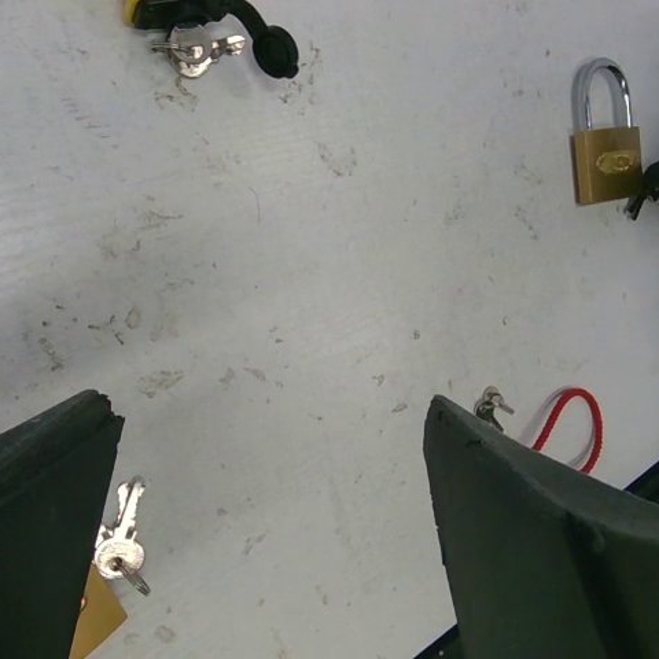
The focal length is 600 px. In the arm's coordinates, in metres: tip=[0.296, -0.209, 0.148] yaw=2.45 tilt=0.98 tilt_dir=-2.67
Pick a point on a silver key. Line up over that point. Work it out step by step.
Silver key: at (120, 555)
Spot straight below the gripper: (119, 367)
Offset right in the picture ≈ 0.000 m
Offset up in the picture ≈ -0.085 m
Picture right, in the arm's axes = (cos(yaw), sin(yaw)) = (cos(2.45), sin(2.45)) = (-0.770, 0.638)
Picture up, in the arm's axes = (-sin(yaw), cos(yaw)) = (-0.638, -0.770)
Move = offset right × picture right + offset up × picture up = 0.000 × (-0.770, 0.638) + (-0.085) × (-0.638, -0.770) = (0.054, 0.065) m
Target = tip + move = (0.296, -0.209) + (0.054, 0.065) = (0.350, -0.144) m
Distance to move = √(0.054² + 0.065²) = 0.085 m
Lined up before the move (within 0.02 m)? 0.085 ≥ 0.02, so no
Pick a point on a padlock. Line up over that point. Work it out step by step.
Padlock: at (606, 150)
Spot straight below the gripper: (119, 367)
Offset right in the picture ≈ 0.334 m
Offset up in the picture ≈ 0.145 m
Picture right, in the arm's axes = (cos(yaw), sin(yaw)) = (cos(2.45), sin(2.45)) = (-0.770, 0.638)
Picture up, in the arm's axes = (-sin(yaw), cos(yaw)) = (-0.638, -0.770)
Move = offset right × picture right + offset up × picture up = 0.334 × (-0.770, 0.638) + 0.145 × (-0.638, -0.770) = (-0.350, 0.101) m
Target = tip + move = (0.296, -0.209) + (-0.350, 0.101) = (-0.054, -0.108) m
Distance to move = √((-0.350)² + 0.101²) = 0.364 m
Lined up before the move (within 0.02 m)? 0.364 ≥ 0.02, so no
